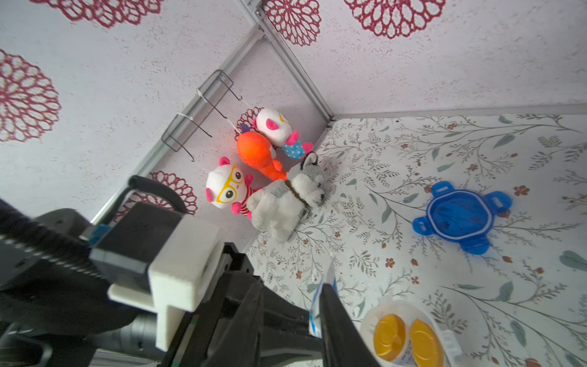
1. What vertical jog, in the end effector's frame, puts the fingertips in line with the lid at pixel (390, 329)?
140 millimeters down
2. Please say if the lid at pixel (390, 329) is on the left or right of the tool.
right
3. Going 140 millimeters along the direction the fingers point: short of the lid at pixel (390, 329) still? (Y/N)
N
